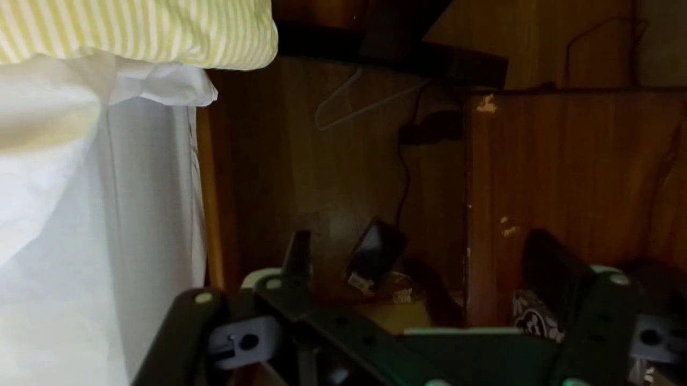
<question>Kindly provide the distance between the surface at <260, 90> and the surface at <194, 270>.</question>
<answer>64.3 cm.</answer>
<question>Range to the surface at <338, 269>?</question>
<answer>108.1 cm.</answer>
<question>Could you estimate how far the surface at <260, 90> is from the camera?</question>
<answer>101.7 cm.</answer>
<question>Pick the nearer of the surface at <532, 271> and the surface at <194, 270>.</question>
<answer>The surface at <532, 271>.</answer>
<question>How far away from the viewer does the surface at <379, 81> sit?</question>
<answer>102.9 cm.</answer>
